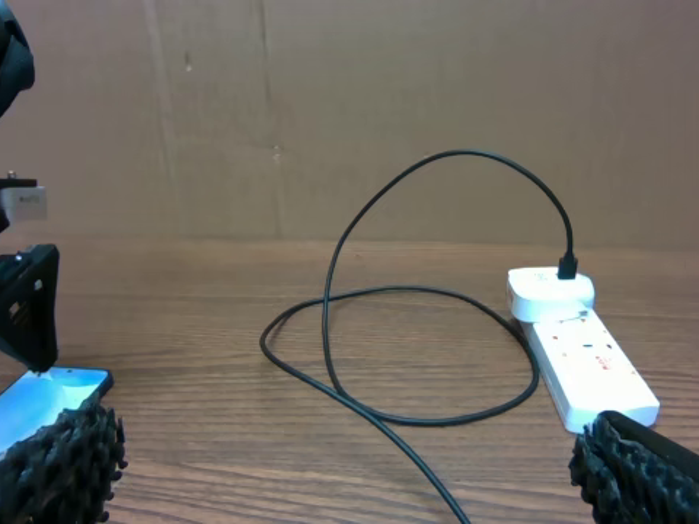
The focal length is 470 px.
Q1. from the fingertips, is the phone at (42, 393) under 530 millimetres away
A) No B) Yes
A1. B

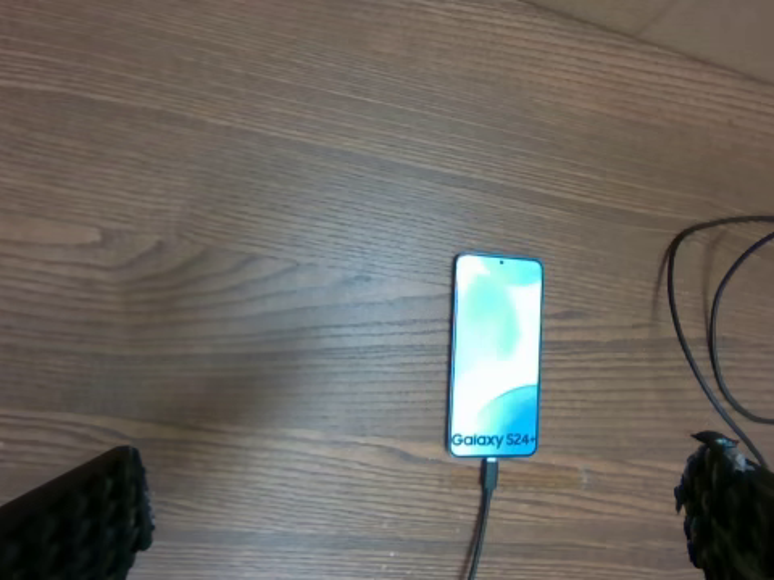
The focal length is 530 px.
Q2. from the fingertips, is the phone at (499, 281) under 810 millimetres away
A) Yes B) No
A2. A

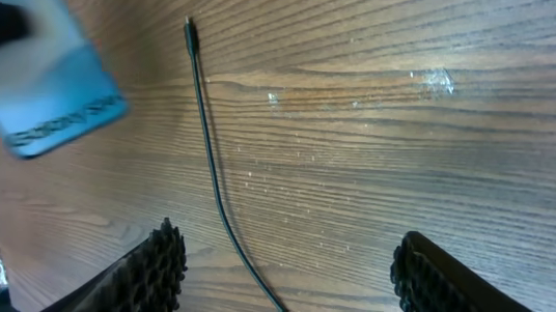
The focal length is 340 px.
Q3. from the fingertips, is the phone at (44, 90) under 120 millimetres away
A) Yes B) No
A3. B

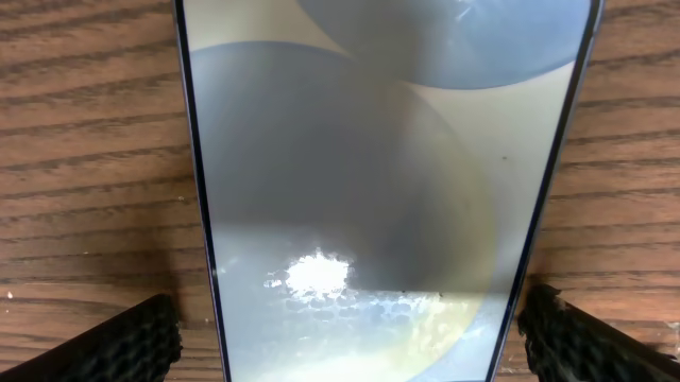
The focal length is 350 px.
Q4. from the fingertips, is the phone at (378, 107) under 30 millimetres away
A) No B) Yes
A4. A

